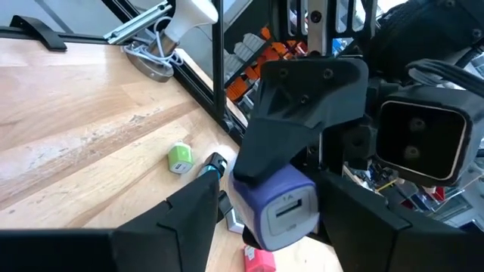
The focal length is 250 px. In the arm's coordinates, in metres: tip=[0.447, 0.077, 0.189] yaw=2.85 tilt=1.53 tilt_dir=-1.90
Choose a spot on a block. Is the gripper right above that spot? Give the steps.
Block: pixel (279, 204)
Where the gripper would land: (266, 178)
Gap right in the picture ≈ 0.003 m
Gap up in the picture ≈ -0.017 m
Picture right, in the arm's axes = (cos(yaw), sin(yaw)) = (cos(2.85), sin(2.85)) = (-0.958, 0.287)
Picture up, in the arm's axes = (-sin(yaw), cos(yaw)) = (-0.287, -0.958)
Move = gap right · picture right + gap up · picture up = 0.003 · (-0.958, 0.287) + (-0.017) · (-0.287, -0.958) = (0.002, 0.017) m
Goal = tip + move = (0.447, 0.077) + (0.002, 0.017) = (0.449, 0.094) m
Length of the move = √(0.002² + 0.017²) = 0.017 m
Lined up (within 0.02 m)? 0.017 < 0.02, so yes
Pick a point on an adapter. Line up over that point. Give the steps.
Adapter: pixel (180, 157)
Where the gripper would land: (266, 178)
Gap right in the picture ≈ 0.002 m
Gap up in the picture ≈ 0.212 m
Picture right, in the arm's axes = (cos(yaw), sin(yaw)) = (cos(2.85), sin(2.85)) = (-0.958, 0.287)
Picture up, in the arm's axes = (-sin(yaw), cos(yaw)) = (-0.287, -0.958)
Move = gap right · picture right + gap up · picture up = 0.002 · (-0.958, 0.287) + 0.212 · (-0.287, -0.958) = (-0.063, -0.203) m
Goal = tip + move = (0.447, 0.077) + (-0.063, -0.203) = (0.384, -0.126) m
Length of the move = √((-0.063)² + (-0.203)²) = 0.213 m
Lined up before the move (within 0.02 m)? 0.213 ≥ 0.02, so no
